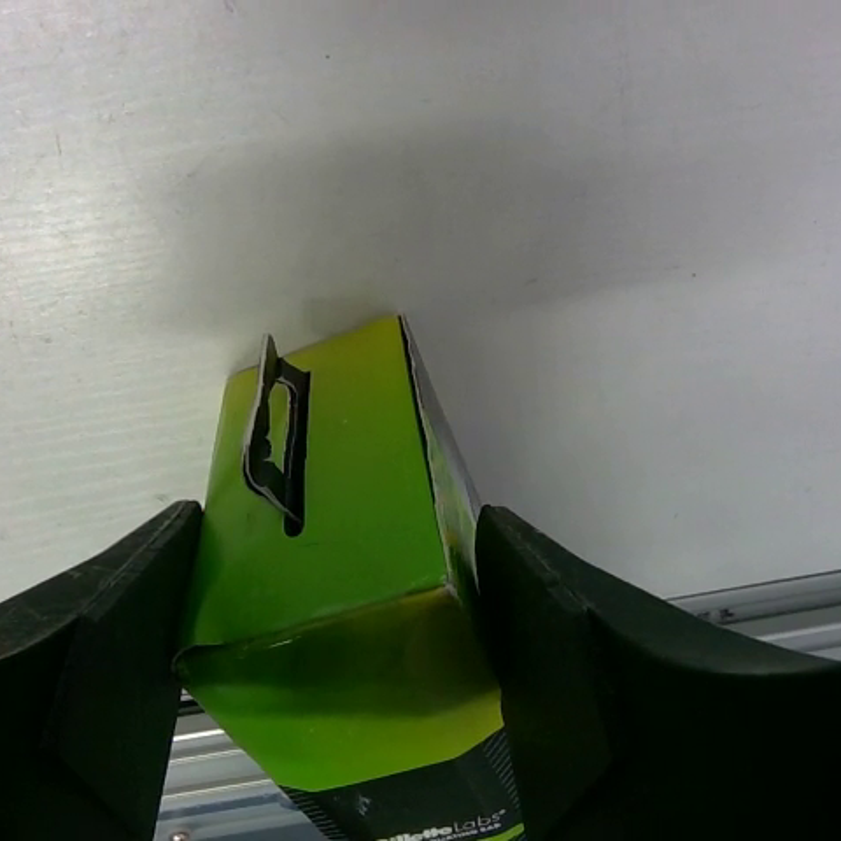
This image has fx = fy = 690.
the black-and-lime box @ <332, 652> fingertip range ... 1.6 inches
